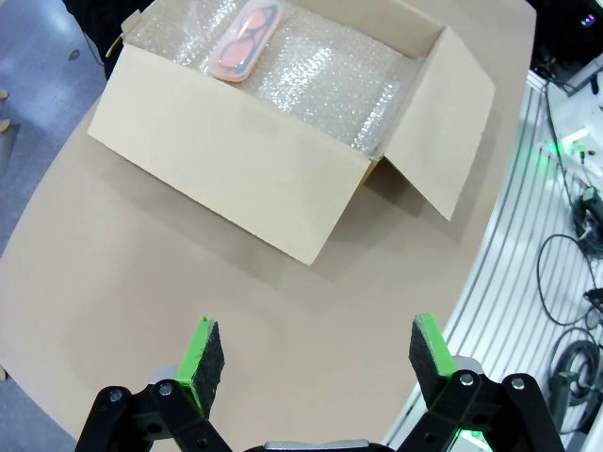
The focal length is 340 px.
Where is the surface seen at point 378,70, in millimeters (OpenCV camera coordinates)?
(114, -240, 461)

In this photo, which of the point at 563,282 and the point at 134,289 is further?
the point at 563,282

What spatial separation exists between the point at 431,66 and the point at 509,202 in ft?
1.28

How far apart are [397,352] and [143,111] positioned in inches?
16.67

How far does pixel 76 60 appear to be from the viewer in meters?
1.44

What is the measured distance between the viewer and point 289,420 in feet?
1.21

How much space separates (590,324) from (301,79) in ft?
2.65

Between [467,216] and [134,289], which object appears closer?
[134,289]

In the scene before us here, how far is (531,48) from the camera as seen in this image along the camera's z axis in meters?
0.53

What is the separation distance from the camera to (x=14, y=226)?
1.26 meters

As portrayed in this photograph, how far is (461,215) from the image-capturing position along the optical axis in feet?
1.43

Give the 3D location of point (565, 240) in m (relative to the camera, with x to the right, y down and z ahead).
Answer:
(0.596, 0.021, 0.606)

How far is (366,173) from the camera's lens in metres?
0.34

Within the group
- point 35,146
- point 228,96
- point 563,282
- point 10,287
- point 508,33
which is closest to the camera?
point 228,96

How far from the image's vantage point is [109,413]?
7.9 cm

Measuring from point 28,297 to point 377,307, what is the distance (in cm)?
48.1

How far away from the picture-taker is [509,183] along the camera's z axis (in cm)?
61.3

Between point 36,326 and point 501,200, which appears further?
point 501,200

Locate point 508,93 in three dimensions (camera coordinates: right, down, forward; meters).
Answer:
(0.366, -0.244, 0.492)

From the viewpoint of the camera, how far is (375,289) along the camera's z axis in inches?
16.09

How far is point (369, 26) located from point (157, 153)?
1.186 ft

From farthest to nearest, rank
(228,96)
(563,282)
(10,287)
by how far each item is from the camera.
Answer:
1. (563,282)
2. (10,287)
3. (228,96)

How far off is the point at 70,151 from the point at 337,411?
0.51 metres
